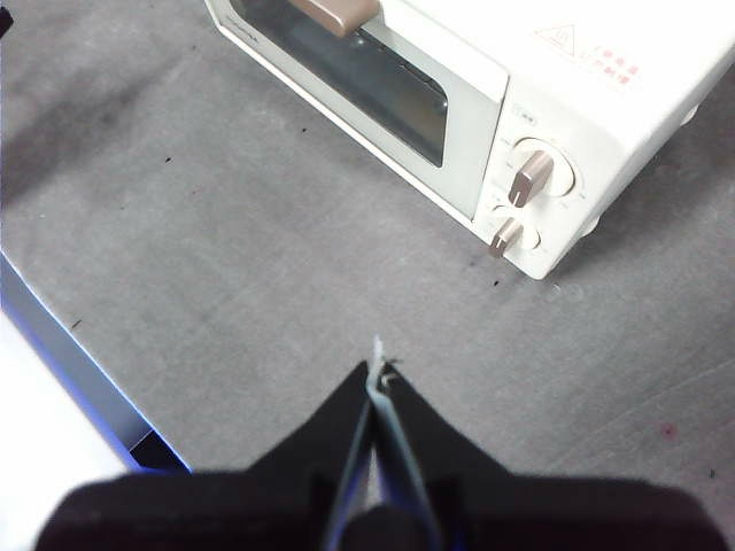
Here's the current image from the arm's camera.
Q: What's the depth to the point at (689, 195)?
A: It's about 16.6in away.
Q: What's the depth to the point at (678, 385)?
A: It's about 14.7in away.
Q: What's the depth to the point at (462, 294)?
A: It's about 15.9in away.
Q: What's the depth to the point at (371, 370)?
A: It's about 4.8in away.
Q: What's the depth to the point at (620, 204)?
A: It's about 16.6in away.
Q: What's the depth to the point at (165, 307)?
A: It's about 16.2in away.
